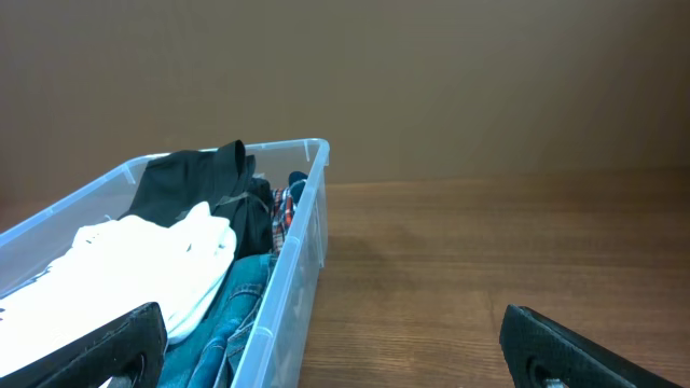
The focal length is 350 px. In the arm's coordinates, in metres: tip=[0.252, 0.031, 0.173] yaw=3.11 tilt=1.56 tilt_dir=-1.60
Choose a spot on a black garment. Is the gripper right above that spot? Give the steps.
Black garment: at (190, 177)
Going straight down, the gripper lands: below the image
Gap right in the image ≈ -0.193 m
Gap up in the image ≈ 0.310 m
Image right, in the arm's axes = (cos(yaw), sin(yaw)) = (cos(3.11), sin(3.11)) = (-1.000, 0.032)
Image up, in the arm's axes = (-sin(yaw), cos(yaw)) = (-0.032, -1.000)
Move = gap right * image right + gap up * image up = -0.193 * (-1.000, 0.032) + 0.310 * (-0.032, -1.000) = (0.183, -0.316) m
Goal = tip + move = (0.252, 0.031) + (0.183, -0.316) = (0.435, -0.285) m
Distance to move = sqrt(0.183^2 + (-0.316)^2) = 0.365 m
Lined up (within 0.02 m)? 0.365 >= 0.02, so no
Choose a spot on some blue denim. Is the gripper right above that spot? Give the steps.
Blue denim: at (195, 365)
Going straight down, the gripper lands: below the image
Gap right in the image ≈ -0.098 m
Gap up in the image ≈ 0.069 m
Image right, in the arm's axes = (cos(yaw), sin(yaw)) = (cos(3.11), sin(3.11)) = (-1.000, 0.032)
Image up, in the arm's axes = (-sin(yaw), cos(yaw)) = (-0.032, -1.000)
Move = gap right * image right + gap up * image up = -0.098 * (-1.000, 0.032) + 0.069 * (-0.032, -1.000) = (0.096, -0.072) m
Goal = tip + move = (0.252, 0.031) + (0.096, -0.072) = (0.348, -0.041) m
Distance to move = sqrt(0.096^2 + (-0.072)^2) = 0.120 m
Lined up (within 0.02 m)? 0.120 >= 0.02, so no
